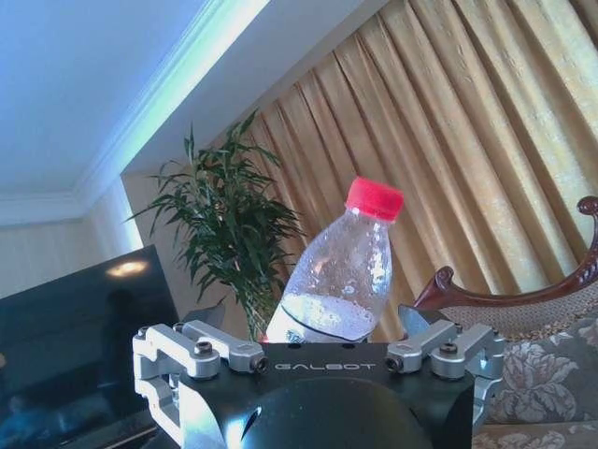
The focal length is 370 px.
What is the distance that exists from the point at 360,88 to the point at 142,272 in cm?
180.3

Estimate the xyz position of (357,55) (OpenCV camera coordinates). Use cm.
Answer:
(38.7, -105.9, 225.4)

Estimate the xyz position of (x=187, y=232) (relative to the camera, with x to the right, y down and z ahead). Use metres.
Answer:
(-0.837, 0.044, 2.854)

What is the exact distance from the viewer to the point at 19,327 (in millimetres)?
2045

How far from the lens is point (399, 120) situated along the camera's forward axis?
2.15 m

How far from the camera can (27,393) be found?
1.98m

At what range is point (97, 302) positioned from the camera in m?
2.21

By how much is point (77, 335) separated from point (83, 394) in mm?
332

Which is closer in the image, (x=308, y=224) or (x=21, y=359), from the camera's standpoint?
(x=21, y=359)

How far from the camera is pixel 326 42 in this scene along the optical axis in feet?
7.21

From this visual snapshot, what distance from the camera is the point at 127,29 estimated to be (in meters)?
1.78

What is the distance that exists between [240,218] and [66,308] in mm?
1184

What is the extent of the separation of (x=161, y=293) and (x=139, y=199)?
2.627 feet

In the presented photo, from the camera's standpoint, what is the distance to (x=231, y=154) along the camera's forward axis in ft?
7.22

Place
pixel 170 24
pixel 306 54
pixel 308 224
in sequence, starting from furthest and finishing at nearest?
pixel 308 224 → pixel 306 54 → pixel 170 24

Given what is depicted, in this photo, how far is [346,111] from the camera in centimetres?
235.3

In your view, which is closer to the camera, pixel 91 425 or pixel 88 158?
pixel 91 425

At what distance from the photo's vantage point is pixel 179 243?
2832 mm

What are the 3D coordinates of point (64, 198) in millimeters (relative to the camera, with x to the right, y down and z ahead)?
(-1921, -233, 3023)

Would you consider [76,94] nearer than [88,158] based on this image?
Yes

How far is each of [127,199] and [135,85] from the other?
33.31 inches

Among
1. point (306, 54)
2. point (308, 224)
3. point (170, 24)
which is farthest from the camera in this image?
point (308, 224)

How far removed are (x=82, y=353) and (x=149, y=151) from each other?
134.9 cm
